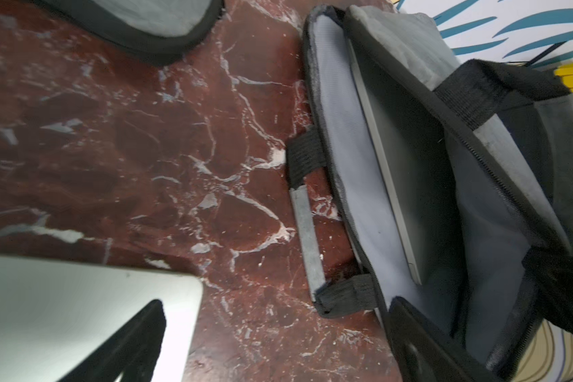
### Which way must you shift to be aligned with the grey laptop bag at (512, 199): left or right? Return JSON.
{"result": "right"}

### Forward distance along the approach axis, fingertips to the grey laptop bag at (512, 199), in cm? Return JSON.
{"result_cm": 7.3}

